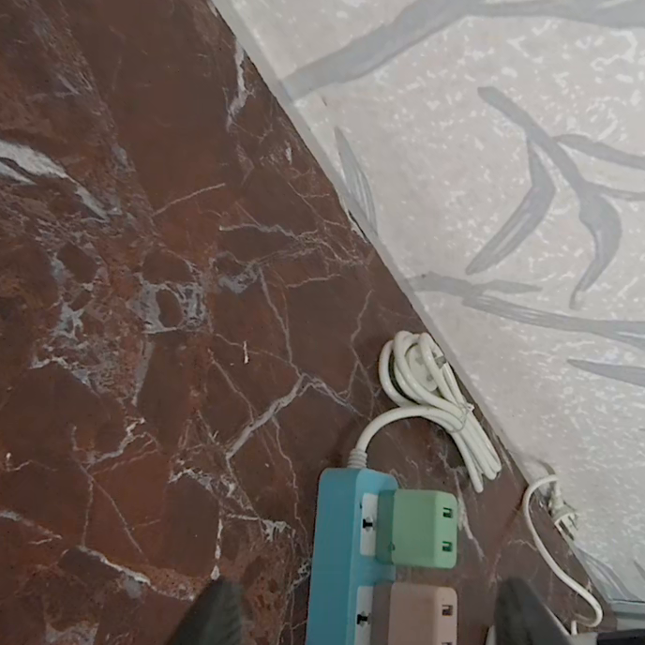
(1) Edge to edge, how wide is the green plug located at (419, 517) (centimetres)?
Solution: About 5.1 centimeters.
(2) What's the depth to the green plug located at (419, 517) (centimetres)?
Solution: About 39.0 centimeters.
